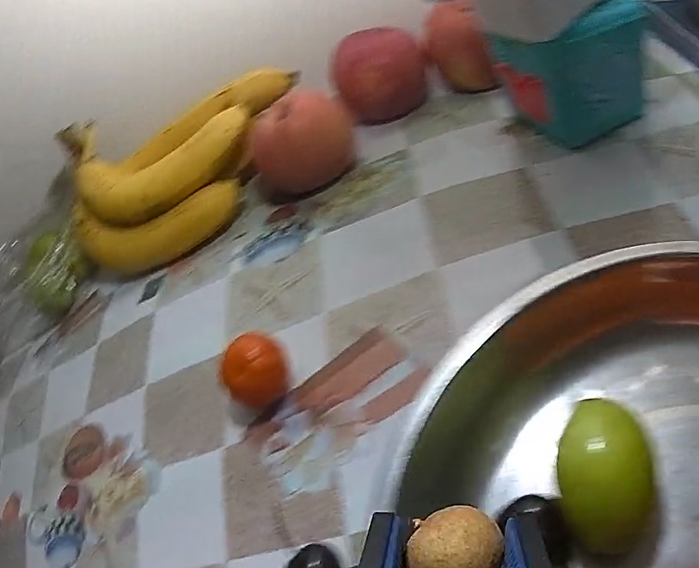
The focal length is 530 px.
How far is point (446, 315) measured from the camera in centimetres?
25.3

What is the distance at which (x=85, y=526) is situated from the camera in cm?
28.3

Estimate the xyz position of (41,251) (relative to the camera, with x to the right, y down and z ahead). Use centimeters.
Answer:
(-33.4, -5.1, 50.3)

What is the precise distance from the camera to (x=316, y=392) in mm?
261

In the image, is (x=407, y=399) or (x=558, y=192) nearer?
(x=407, y=399)

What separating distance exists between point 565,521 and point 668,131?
0.25 metres

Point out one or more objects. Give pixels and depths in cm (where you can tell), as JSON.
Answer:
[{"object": "small dark fruit", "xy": [532, 512]}, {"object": "brown round fruit", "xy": [455, 555], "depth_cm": 10.5}]

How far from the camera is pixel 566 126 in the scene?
11.18 inches

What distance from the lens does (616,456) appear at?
146 mm

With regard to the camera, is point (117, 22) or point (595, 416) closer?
point (595, 416)

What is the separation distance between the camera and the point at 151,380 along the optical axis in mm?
327

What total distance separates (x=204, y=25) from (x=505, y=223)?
32.7 cm

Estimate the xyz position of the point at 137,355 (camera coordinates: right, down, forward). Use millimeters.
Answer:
(-152, 43, 351)

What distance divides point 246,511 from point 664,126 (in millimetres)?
326

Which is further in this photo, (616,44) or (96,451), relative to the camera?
(96,451)

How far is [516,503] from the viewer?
165mm

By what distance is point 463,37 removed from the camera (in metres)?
0.34
